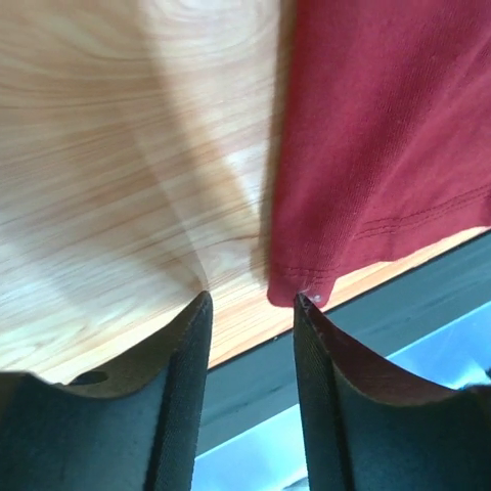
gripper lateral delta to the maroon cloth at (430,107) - right by 5.0 centimeters
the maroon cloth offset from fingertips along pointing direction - 2.1 centimeters
